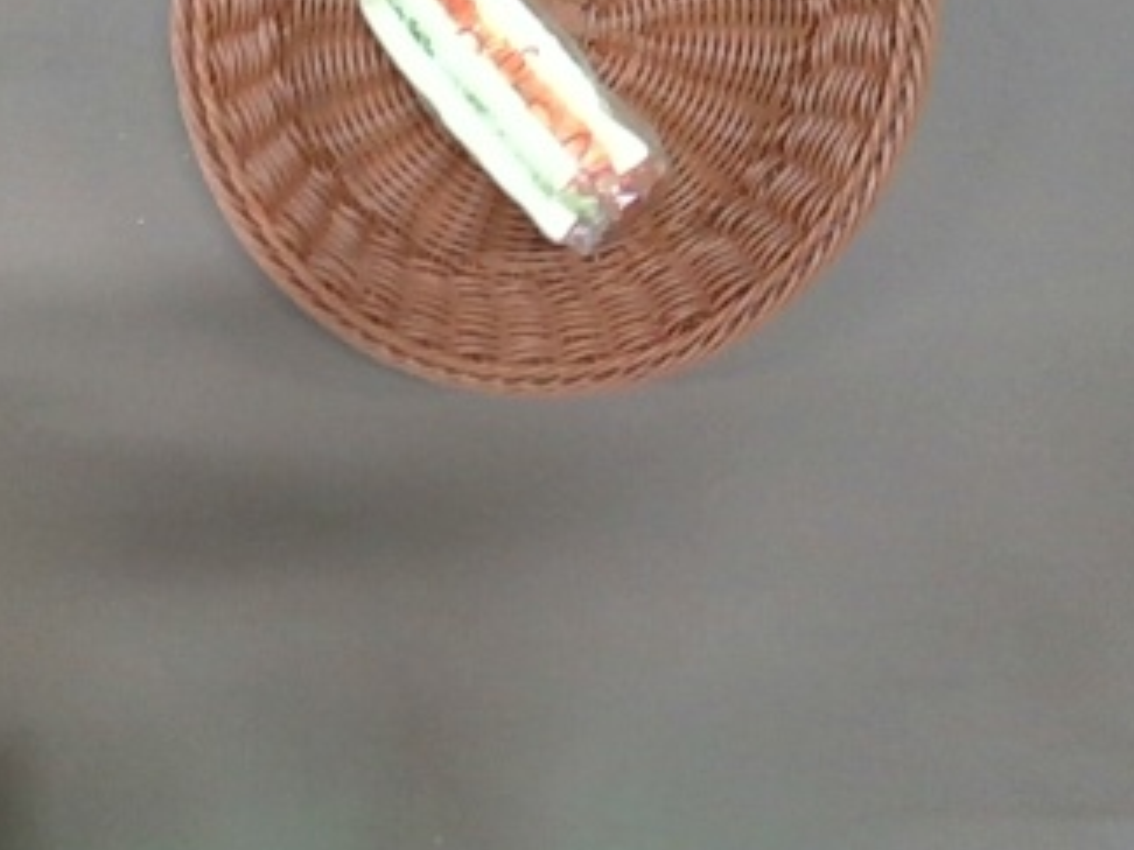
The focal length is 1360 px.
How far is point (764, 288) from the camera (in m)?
0.56
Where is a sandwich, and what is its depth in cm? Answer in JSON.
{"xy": [512, 75], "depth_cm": 49.3}
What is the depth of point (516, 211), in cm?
59.3
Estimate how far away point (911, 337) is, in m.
0.62
